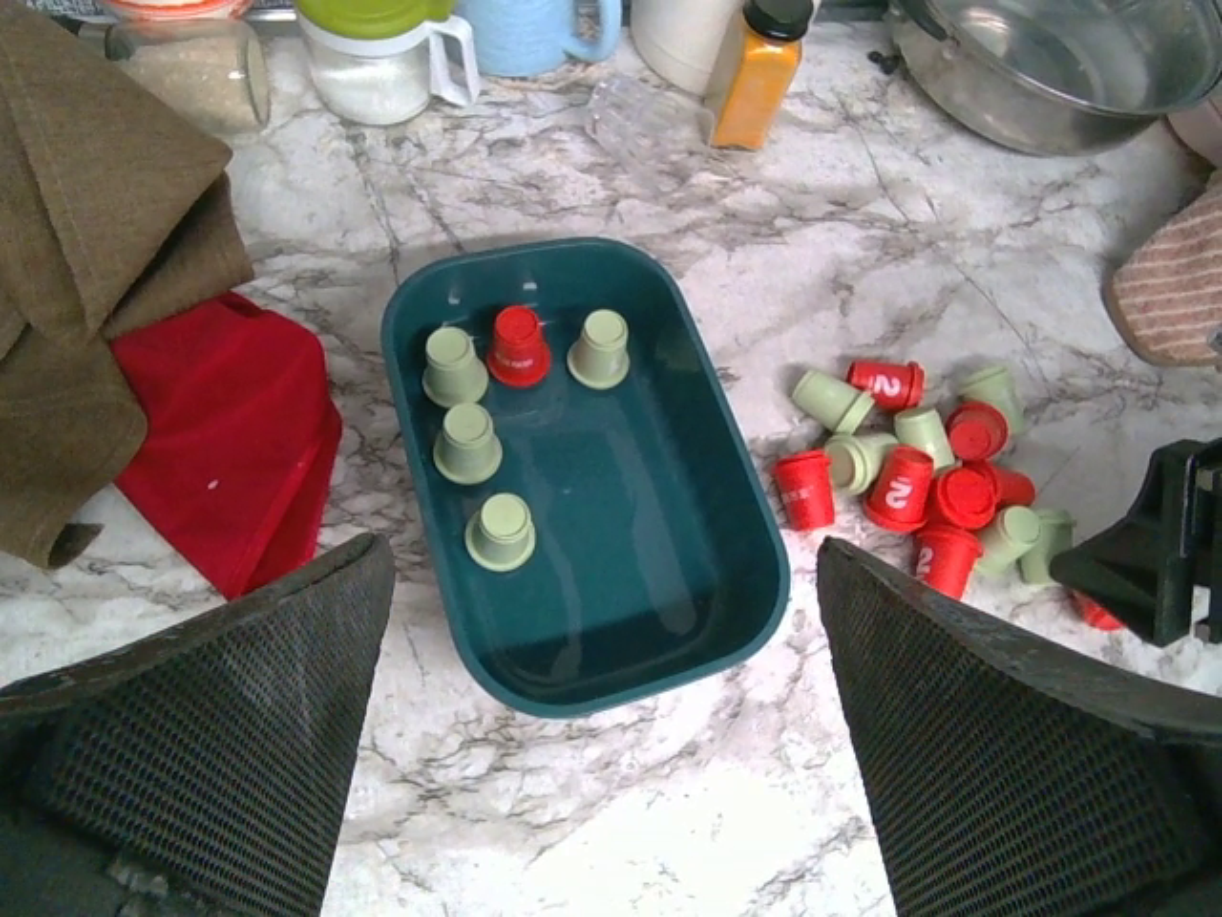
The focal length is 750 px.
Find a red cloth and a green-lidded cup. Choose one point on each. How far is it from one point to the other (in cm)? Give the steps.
Red cloth: at (226, 476), depth ~ 38.7 cm
Green-lidded cup: at (825, 396), depth ~ 45.2 cm
Difference across the image ~ 33.3 cm
Depth difference = 45.2 - 38.7 = 6.5 cm
Total distance = sqrt(difference across the image**2 + depth difference**2) = sqrt(33.3**2 + 6.5**2) = 33.9 cm
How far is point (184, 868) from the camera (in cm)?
7.8
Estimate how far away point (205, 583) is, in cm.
37.4
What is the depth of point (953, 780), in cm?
9.1
